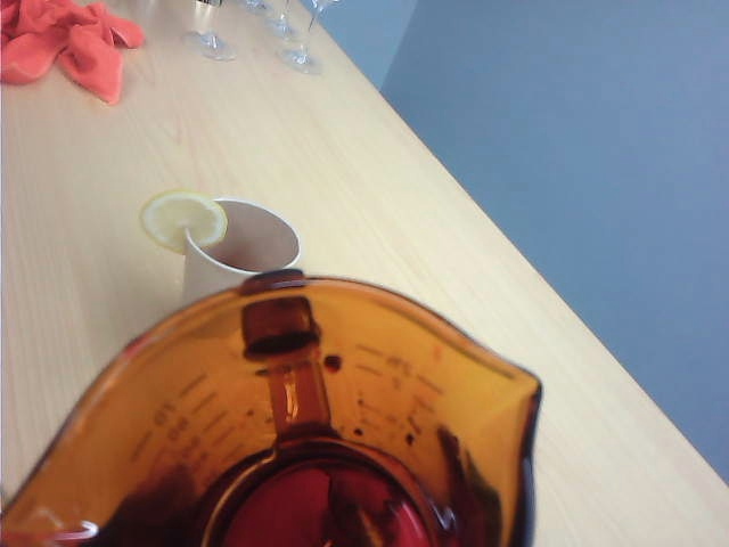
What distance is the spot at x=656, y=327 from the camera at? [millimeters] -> 1489mm
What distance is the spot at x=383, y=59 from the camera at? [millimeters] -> 2513mm
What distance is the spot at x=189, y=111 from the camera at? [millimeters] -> 594mm
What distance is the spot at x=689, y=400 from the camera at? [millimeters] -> 1421mm
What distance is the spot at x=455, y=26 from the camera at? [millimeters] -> 2158mm
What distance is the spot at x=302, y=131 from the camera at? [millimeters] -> 668mm
